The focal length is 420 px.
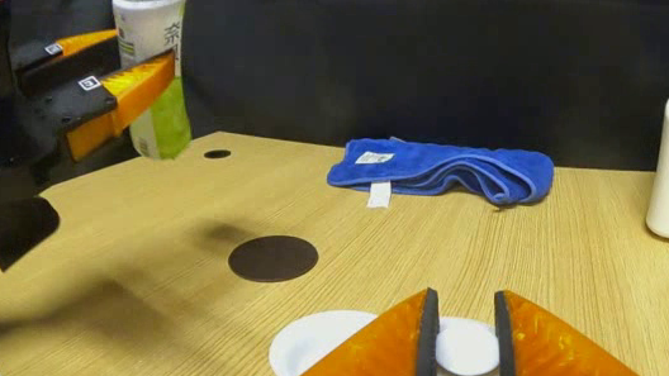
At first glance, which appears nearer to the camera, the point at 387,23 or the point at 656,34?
the point at 656,34

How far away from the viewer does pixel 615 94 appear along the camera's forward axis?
17.58 inches

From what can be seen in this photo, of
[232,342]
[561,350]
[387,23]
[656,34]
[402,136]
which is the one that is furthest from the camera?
[402,136]

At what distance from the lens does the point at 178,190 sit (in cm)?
62.1

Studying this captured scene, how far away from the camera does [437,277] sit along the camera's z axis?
1.155 ft

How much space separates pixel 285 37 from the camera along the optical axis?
0.705 m

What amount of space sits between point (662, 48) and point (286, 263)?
55.5 cm

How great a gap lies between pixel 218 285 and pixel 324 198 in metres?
0.237

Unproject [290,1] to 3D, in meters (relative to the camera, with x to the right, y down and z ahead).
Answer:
(-0.099, -0.371, 0.664)

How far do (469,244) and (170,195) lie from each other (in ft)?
1.457

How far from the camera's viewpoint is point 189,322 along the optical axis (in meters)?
0.314

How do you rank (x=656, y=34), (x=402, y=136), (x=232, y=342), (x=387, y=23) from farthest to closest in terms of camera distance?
1. (x=402, y=136)
2. (x=387, y=23)
3. (x=656, y=34)
4. (x=232, y=342)

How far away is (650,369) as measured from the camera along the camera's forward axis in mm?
182

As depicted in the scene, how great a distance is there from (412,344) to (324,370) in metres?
0.030

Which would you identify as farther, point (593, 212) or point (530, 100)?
point (530, 100)

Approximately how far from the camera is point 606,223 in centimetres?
38.9

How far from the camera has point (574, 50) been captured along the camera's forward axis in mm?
450

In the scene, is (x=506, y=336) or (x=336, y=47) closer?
(x=506, y=336)

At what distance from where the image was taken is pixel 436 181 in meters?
0.547

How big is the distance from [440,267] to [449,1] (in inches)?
17.14

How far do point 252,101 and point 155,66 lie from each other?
1.826 feet

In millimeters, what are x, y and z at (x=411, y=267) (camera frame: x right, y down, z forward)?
(69, 87, 375)

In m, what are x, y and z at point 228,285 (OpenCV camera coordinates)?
(-0.105, 0.106, 0.367)
